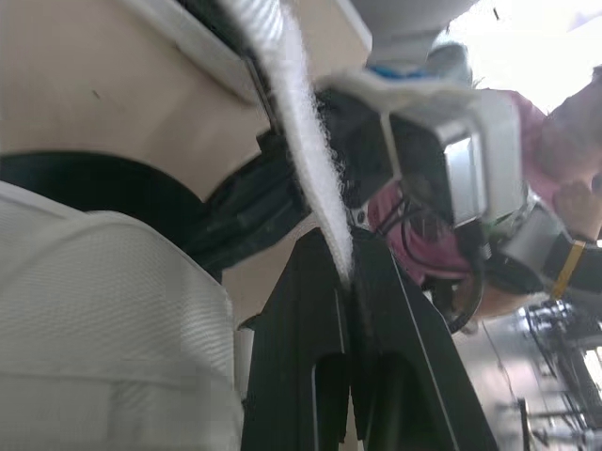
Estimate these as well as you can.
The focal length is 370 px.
Estimate how far from the lens point (126, 219) is.
Answer: 10.4 cm
Looking at this photo, what's the depth of point (178, 101)?
Answer: 20.7 cm
Can you estimate how far point (161, 378) is from point (175, 344)?
Answer: 0.9 cm
